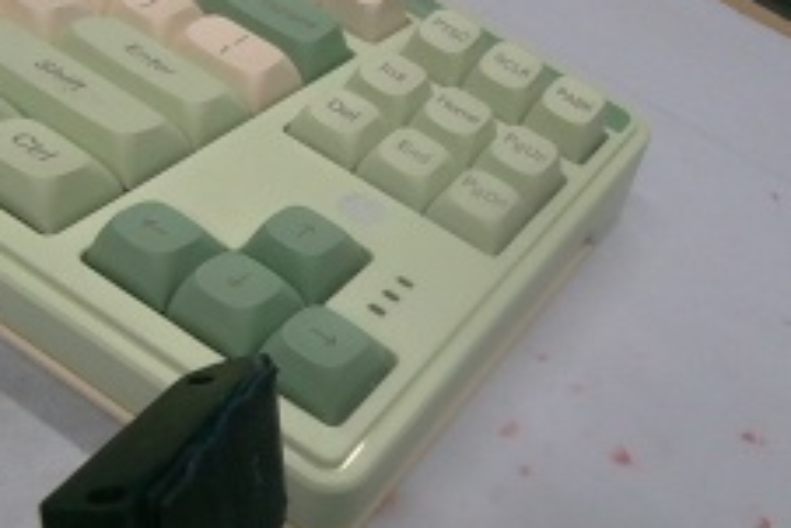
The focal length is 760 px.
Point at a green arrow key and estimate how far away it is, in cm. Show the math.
Pixel: (253, 291)
Edges: (196, 268), (266, 337)
Size in pixels = √((266 − 196)² + (337 − 268)²) = 98 px
True size ≈ 1.7 cm
Depth = focal length × true size / size in pixels = 760 × 1.7 / 98 = 13.2 cm
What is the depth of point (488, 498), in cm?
15.9
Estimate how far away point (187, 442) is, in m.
0.074
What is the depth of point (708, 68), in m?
0.338
